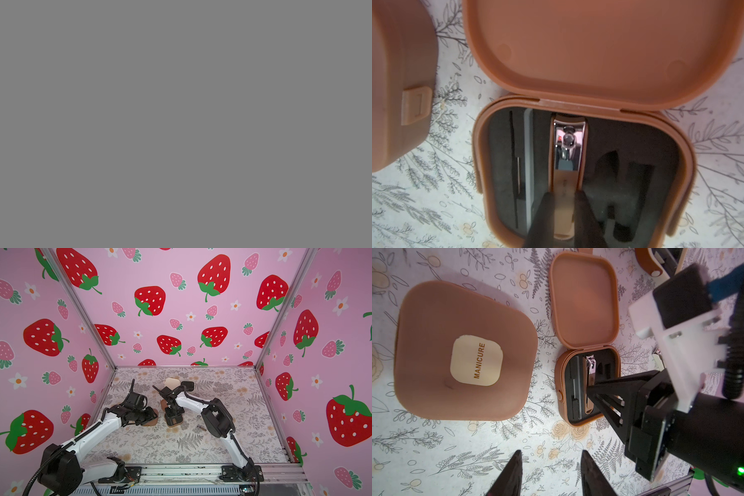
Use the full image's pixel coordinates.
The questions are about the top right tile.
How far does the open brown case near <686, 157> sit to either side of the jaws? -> Right: 5.3 centimeters.
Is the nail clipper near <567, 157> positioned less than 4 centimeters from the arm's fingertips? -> Yes.
